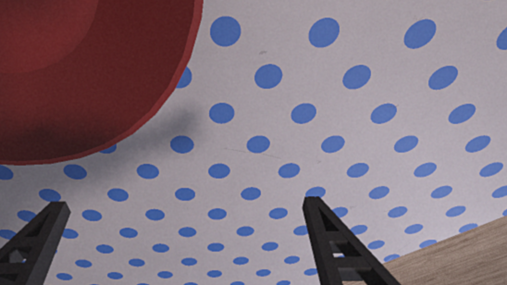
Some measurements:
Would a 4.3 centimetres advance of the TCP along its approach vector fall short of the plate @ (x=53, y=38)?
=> Yes.
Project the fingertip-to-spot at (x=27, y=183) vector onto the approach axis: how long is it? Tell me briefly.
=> 8.0 centimetres from the fingertips.
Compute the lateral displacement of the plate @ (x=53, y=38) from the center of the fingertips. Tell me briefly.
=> Estimate: 5.9 centimetres left.
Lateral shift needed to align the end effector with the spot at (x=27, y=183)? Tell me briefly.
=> Roughly 10.8 centimetres left for the spot at (x=27, y=183).
